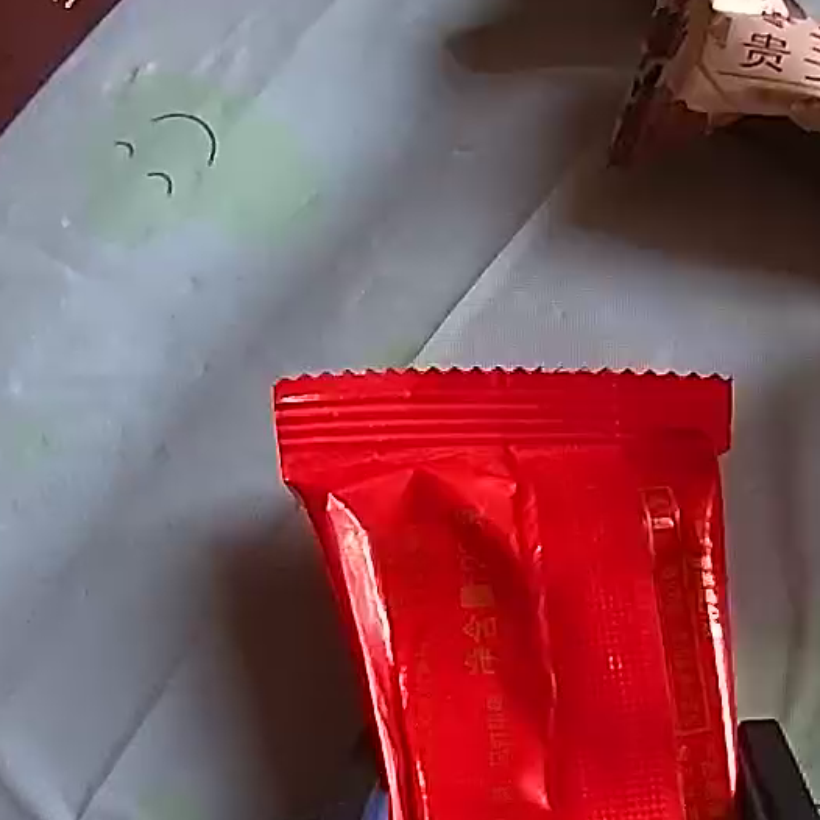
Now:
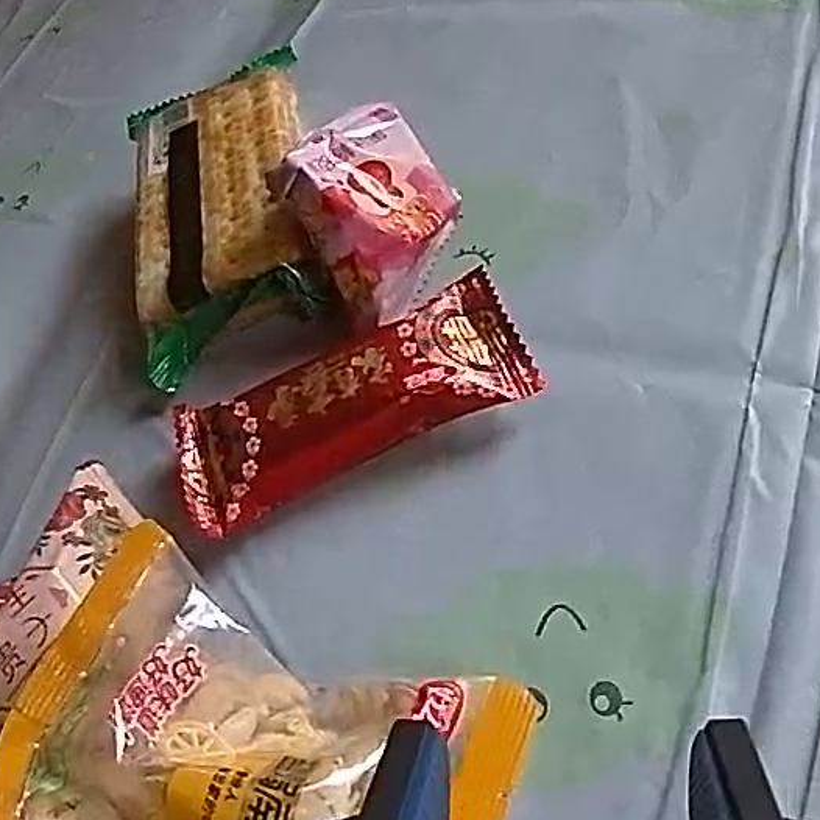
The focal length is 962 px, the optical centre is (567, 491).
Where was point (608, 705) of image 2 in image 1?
out of view
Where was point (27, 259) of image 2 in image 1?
out of view
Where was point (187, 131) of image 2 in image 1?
out of view
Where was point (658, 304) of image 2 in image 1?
out of view
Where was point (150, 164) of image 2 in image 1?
out of view
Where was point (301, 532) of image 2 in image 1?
out of view
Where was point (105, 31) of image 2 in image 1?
out of view
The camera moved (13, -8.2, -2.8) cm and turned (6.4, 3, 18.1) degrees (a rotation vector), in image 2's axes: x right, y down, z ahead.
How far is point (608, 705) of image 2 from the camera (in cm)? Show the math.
In image 1: out of view, so can't triangulate
Depth ≈ 17.6 cm
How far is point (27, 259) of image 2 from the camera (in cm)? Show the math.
In image 1: out of view, so can't triangulate
Depth ≈ 27.2 cm
